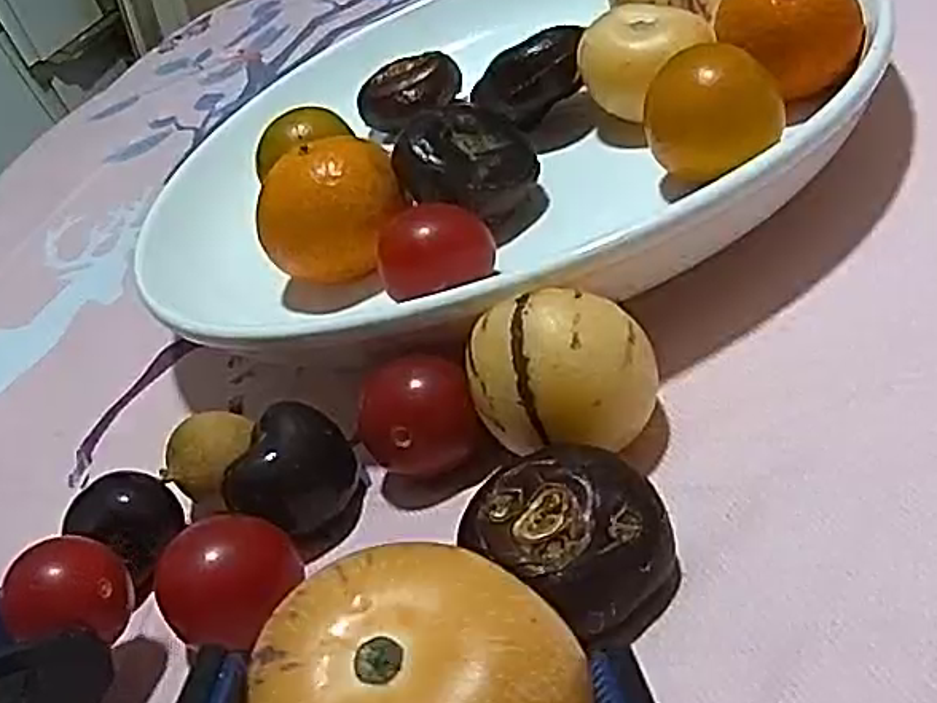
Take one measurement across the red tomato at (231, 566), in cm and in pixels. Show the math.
True size ~ 3.0 cm
Edge pixels: (179, 635), (265, 522)
Apparent size = sqrt((265 - 179)**2 + (635 - 522)**2) = 142 px
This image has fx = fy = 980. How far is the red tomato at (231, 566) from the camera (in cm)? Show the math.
Depth = focal length * true size / apparent size = 980 * 3.0 / 142 = 20.7 cm
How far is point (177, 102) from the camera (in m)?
0.59
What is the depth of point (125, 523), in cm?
23.2
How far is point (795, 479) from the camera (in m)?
0.18
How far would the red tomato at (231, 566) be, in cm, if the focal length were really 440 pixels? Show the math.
Depth = focal length * true size / apparent size = 440 * 3.0 / 142 = 9.3 cm
